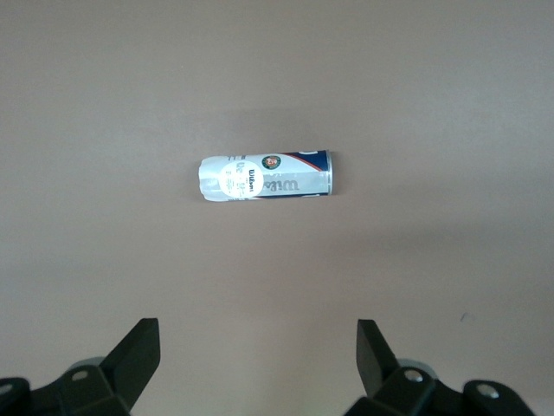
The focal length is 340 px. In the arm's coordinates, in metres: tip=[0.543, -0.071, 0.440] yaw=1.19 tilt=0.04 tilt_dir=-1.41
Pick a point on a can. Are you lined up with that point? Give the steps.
Can: at (299, 173)
Spot straight below the gripper: (283, 218)
Error right in the image ~ 0.027 m
Error up in the image ~ 0.080 m
Image right, in the arm's axes = (cos(yaw), sin(yaw)) = (cos(1.19), sin(1.19)) = (0.372, 0.928)
Image up, in the arm's axes = (-sin(yaw), cos(yaw)) = (-0.928, 0.372)
Move = error right * image right + error up * image up = 0.027 * (0.372, 0.928) + 0.080 * (-0.928, 0.372) = (-0.064, 0.055) m
Goal = tip + move = (0.543, -0.071) + (-0.064, 0.055) = (0.479, -0.016) m
Length of the move = sqrt((-0.064)**2 + 0.055**2) = 0.084 m
Lined up (within 0.02 m)? 0.084 >= 0.02, so no
